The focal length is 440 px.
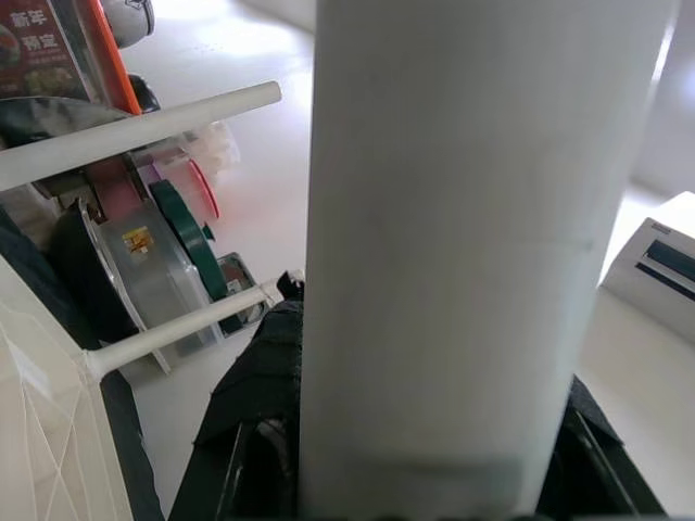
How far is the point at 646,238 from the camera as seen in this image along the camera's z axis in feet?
2.94

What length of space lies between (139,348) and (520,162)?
0.70 m

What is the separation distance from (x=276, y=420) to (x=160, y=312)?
883 mm

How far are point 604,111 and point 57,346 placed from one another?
0.66 metres

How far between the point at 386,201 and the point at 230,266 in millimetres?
1065

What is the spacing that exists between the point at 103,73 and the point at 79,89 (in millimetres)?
52

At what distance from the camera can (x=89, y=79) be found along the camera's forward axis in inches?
32.15

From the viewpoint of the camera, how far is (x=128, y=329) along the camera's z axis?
79.7 centimetres

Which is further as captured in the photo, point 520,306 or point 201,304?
point 201,304

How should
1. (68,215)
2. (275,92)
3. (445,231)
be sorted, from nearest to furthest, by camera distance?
1. (445,231)
2. (275,92)
3. (68,215)

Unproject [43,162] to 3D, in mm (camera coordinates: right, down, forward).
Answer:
(-300, -97, 430)

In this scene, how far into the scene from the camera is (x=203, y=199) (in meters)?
1.06

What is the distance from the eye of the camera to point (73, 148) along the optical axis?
43.4 centimetres

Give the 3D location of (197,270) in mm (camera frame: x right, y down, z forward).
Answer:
(-305, 18, 874)

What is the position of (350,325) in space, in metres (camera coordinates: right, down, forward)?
(0.000, 0.009, 0.061)

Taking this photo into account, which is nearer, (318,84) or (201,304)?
(318,84)

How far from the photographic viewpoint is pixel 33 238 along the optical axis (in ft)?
2.54

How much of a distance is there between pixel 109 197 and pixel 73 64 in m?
0.26

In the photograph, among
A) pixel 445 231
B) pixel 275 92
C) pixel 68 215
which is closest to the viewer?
pixel 445 231

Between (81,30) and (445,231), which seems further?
(81,30)

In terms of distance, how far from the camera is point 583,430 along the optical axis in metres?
0.07

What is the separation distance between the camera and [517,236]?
0.173 feet

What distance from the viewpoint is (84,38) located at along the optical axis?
0.78 meters
